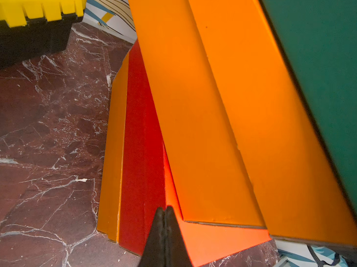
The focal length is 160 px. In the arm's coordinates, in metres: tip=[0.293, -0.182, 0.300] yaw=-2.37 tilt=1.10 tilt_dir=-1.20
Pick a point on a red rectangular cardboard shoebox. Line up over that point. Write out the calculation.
Red rectangular cardboard shoebox: at (142, 151)
Going straight down, the gripper lands at: (67, 213)
Offset right in the image ≈ 0.034 m
Offset up in the image ≈ 0.065 m
Image right, in the arm's axes = (cos(yaw), sin(yaw)) = (cos(-2.37), sin(-2.37)) = (-0.717, -0.697)
Image up, in the arm's axes = (-sin(yaw), cos(yaw)) = (0.697, -0.717)
Move = offset right × image right + offset up × image up = 0.034 × (-0.717, -0.697) + 0.065 × (0.697, -0.717) = (0.021, -0.070) m
New position = tip + move = (0.293, -0.182) + (0.021, -0.070) = (0.314, -0.252) m
Length of the move = √(0.021² + (-0.070)²) = 0.073 m
Lined up to begin with (within 0.02 m)? 0.073 ≥ 0.02, so no
